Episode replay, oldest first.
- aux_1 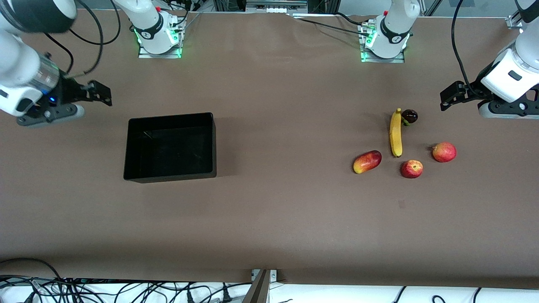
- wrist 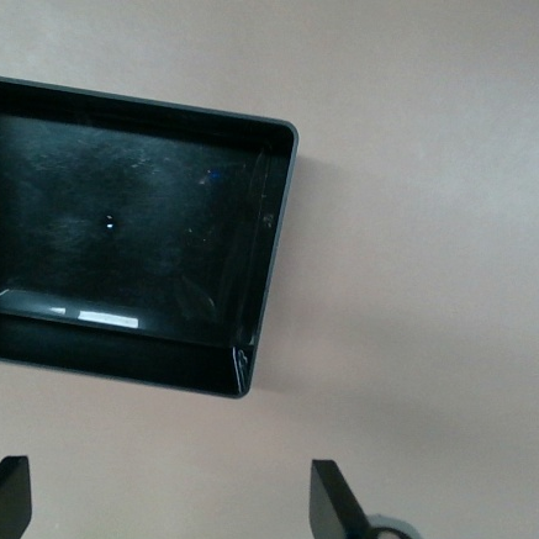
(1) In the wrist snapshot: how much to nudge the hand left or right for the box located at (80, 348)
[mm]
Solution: Left 113 mm
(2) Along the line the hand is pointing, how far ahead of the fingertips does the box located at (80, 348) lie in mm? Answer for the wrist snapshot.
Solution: 316 mm
